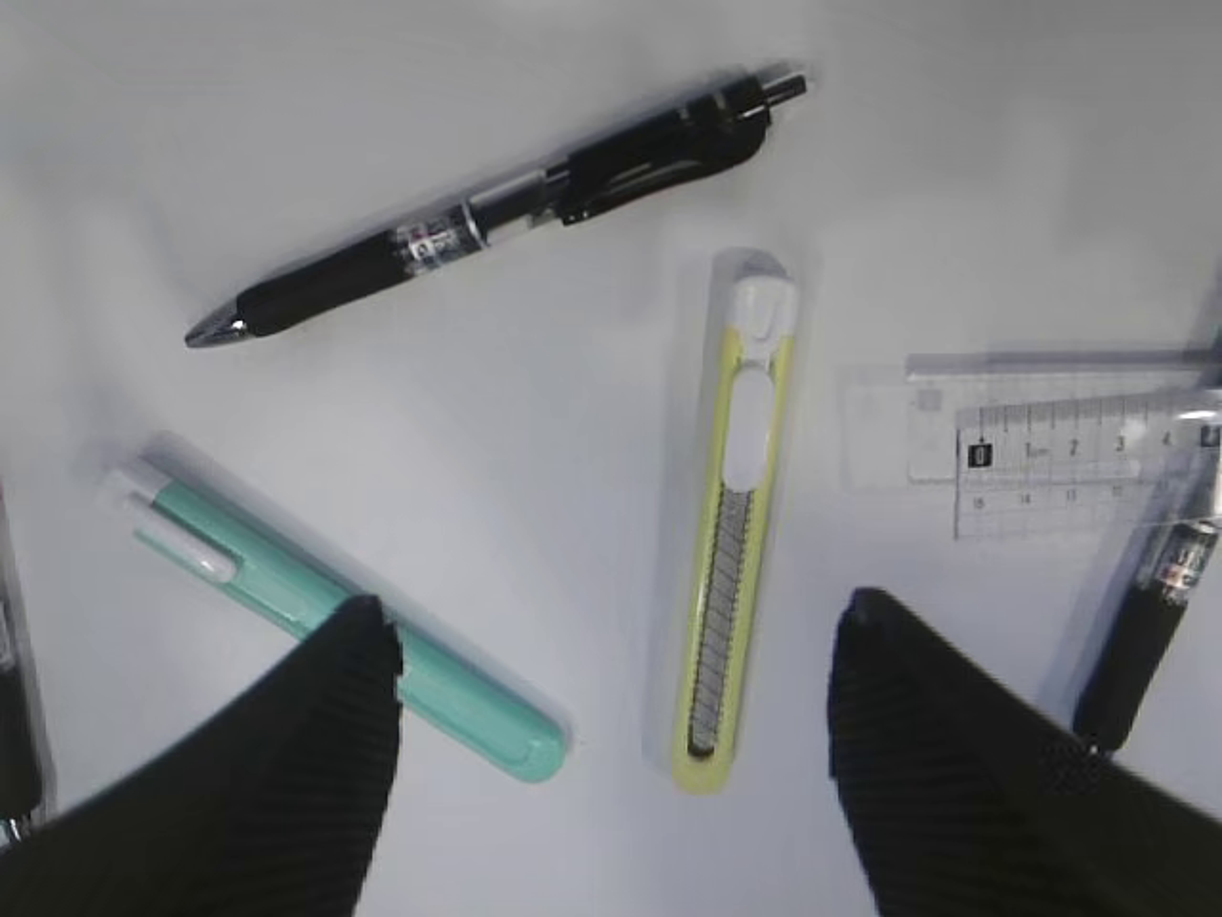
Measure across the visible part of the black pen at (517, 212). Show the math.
Real span ≈ 14.7 cm
Endpoints: (199, 349), (806, 89)
Apparent span = √((806 − 199)² + (349 − 89)²) = 660 px
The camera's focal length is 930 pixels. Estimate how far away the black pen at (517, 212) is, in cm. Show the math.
Distance from the camera = focal length × real span / apparent span = 930 × 14.7 / 660 = 20.7 cm
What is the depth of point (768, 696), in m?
0.234
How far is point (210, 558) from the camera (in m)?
0.221
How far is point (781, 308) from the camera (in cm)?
20.1
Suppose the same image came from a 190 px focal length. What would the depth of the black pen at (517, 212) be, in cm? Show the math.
Distance from the camera = focal length × real span / apparent span = 190 × 14.7 / 660 = 4.2 cm
